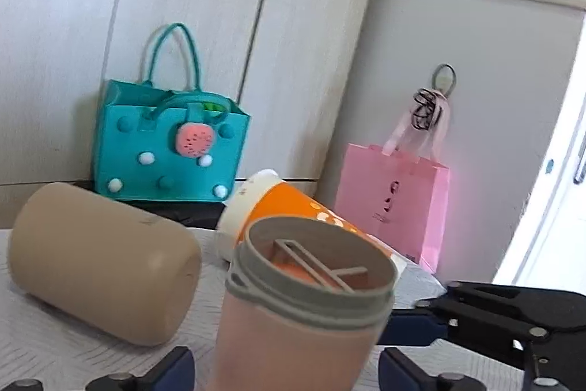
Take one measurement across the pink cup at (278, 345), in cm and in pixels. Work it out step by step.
Actual size: about 5.5 cm
Endpoints: (217, 334), (366, 362)
Size in the image = sqrt((366 - 217)^2 + (362 - 334)^2) = 152 px
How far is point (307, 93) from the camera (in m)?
1.13
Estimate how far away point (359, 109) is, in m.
1.19
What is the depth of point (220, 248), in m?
0.34
